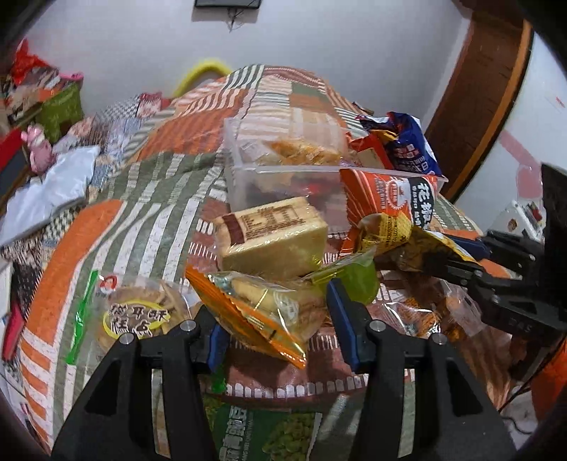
Could you estimate how far the spot at (252, 252) is from the camera?
1. 4.0 centimeters
2. 8.7 centimeters
3. 5.9 centimeters
4. 12.8 centimeters
4. 12.8 centimeters
How long would a straight line from the spot at (442, 216) to the spot at (153, 85) be?
1. 166.0 centimeters
2. 89.1 centimeters
3. 576.8 centimeters
4. 309.5 centimeters
1. 166.0 centimeters
Can you tell if the spot at (153, 85) is closer to the camera than the spot at (390, 375)?
1. Yes
2. No
2. No
Taking depth into account, what's the distance between the spot at (252, 252) and the spot at (436, 242)?
1. 22.9 centimeters
2. 13.0 centimeters
2. 13.0 centimeters
Is the spot at (203, 96) at less than 90 centimeters from the camera?
1. No
2. Yes
2. Yes
Tell me how far into the scene the spot at (436, 242) sits, measured from the camera.
1. 13.1 centimeters
2. 6.6 centimeters
1. 13.1 centimeters
